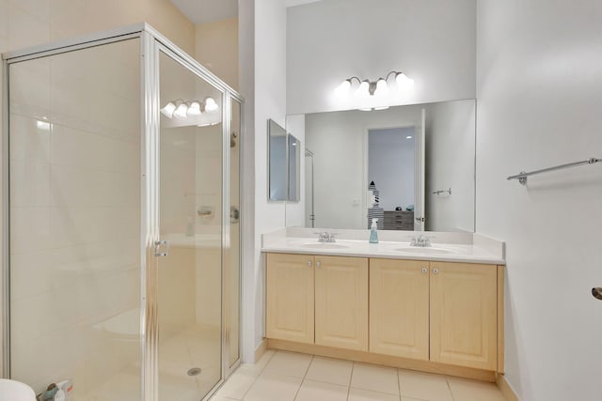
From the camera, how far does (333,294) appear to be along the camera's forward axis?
6.45ft

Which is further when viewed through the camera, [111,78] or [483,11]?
[483,11]

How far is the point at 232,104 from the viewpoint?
1908 millimetres

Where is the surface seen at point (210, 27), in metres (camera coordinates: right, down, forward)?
(-0.85, -1.63, 2.67)

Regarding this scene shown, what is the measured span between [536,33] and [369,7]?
59.5 inches

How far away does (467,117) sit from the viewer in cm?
223

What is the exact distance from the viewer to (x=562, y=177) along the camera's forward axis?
1.11 m

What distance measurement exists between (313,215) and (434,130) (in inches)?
48.8

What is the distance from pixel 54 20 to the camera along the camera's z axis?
1486 mm

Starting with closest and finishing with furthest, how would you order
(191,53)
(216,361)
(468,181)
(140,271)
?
(140,271)
(216,361)
(468,181)
(191,53)

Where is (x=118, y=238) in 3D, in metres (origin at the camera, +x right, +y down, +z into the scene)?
(-0.86, 0.18, 1.34)

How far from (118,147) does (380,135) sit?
194cm

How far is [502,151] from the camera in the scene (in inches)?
66.2

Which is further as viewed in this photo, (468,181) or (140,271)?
(468,181)

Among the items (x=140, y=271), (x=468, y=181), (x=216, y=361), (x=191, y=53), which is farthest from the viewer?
(x=191, y=53)

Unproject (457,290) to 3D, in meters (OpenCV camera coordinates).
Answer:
(0.96, 0.55, 1.74)

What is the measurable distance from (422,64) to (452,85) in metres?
0.30

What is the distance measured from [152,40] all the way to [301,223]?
5.79 ft

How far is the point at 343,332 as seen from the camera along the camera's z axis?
1.95 metres

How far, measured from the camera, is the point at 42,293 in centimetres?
141

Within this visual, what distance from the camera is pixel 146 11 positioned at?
2166 millimetres

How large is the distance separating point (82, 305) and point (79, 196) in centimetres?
55
